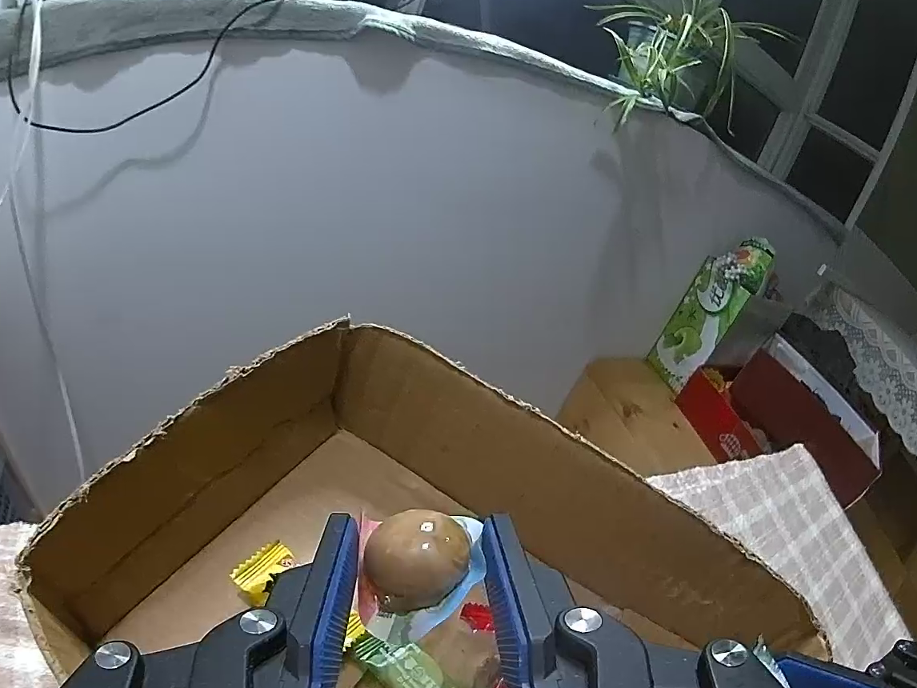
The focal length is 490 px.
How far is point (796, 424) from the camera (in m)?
0.622
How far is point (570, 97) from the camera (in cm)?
47.6
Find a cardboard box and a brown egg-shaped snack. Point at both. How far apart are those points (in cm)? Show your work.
Cardboard box: pixel (351, 420), depth ≈ 23.1 cm
Brown egg-shaped snack: pixel (418, 554), depth ≈ 11.1 cm
Offset in the image plane ≈ 4.2 cm
Depth offset = 23.1 - 11.1 = 12.0 cm
Total distance = √(offset in the image plane² + depth offset²) = √(4.2² + 12.0²) = 12.7 cm
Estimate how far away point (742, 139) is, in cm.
142.7
